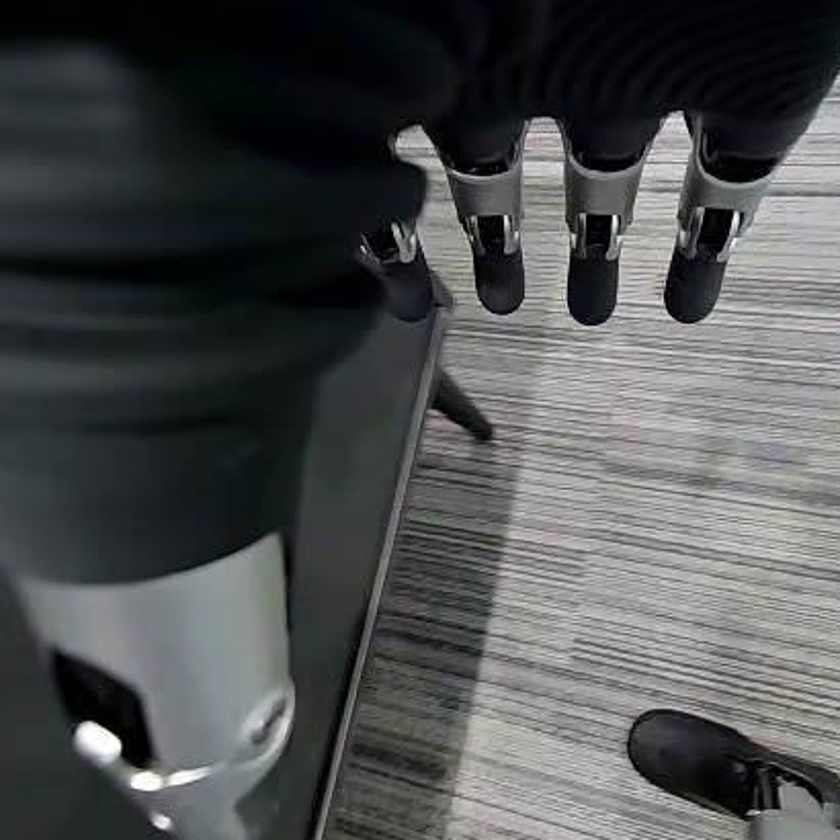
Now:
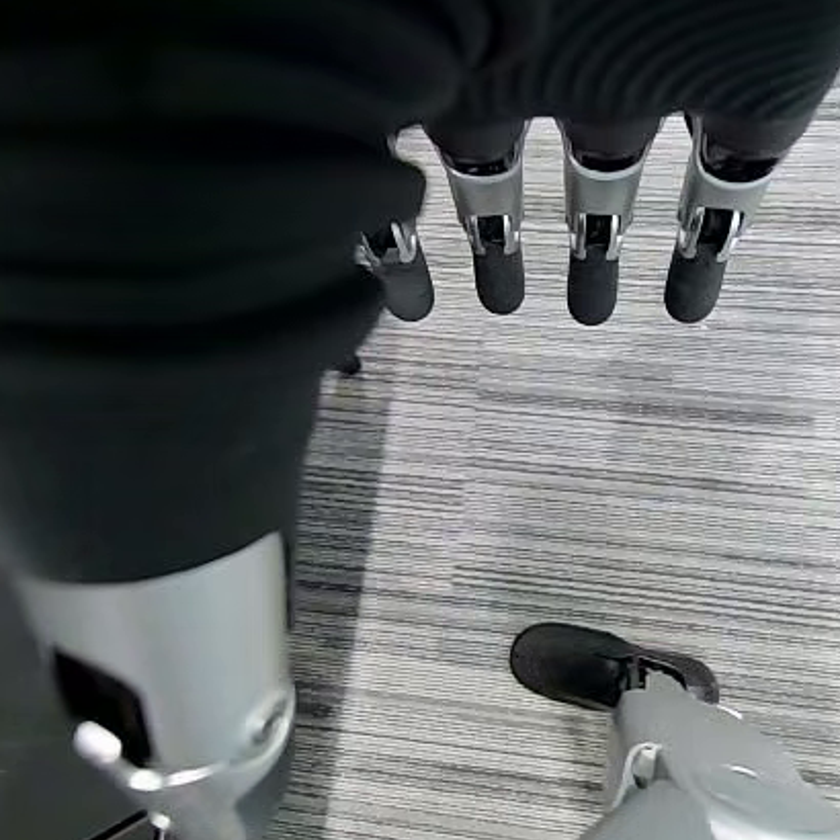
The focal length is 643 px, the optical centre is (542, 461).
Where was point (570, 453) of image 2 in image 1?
[697, 533]
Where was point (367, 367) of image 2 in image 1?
[498, 434]
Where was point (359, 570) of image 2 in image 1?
[481, 633]
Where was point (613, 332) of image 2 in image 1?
[747, 413]
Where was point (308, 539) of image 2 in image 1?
[436, 598]
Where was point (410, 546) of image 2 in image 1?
[530, 613]
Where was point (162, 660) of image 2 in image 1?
on the gripper
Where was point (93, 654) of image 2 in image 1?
on the gripper
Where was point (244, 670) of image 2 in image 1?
on the gripper
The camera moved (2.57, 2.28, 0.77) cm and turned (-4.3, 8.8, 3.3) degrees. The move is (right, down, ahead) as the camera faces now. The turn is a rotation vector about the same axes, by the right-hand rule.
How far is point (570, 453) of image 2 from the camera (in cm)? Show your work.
In image 1: (697, 533)
Lens distortion: small
Corrected for the turn = (697, 533) rotated by (4.3, -8.8, -3.3) degrees = (597, 477)
Shift in x = 597 − 570 = 27 px
Pixels from centre = 597 − 542 = 55 px
Depth = (focal length × move right − pixels from centre × move ahead) ÷ shift = (643 × 2.57 − 55 × 0.77) ÷ 27 = (1652.51 − 42.35) ÷ 27 = 1610.16 ÷ 27 = 59.6 cm
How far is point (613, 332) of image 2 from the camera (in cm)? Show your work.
In image 1: (747, 413)
Lens distortion: small
Corrected for the turn = (747, 413) rotated by (4.3, -8.8, -3.3) degrees = (639, 358)
Shift in x = 639 − 613 = 26 px
Pixels from centre = 639 − 542 = 97 px
Depth = (focal length × move right − pixels from centre × move ahead) ÷ shift = (643 × 2.57 − 97 × 0.77) ÷ 26 = (1652.51 − 74.69) ÷ 26 = 1577.82 ÷ 26 = 60.7 cm
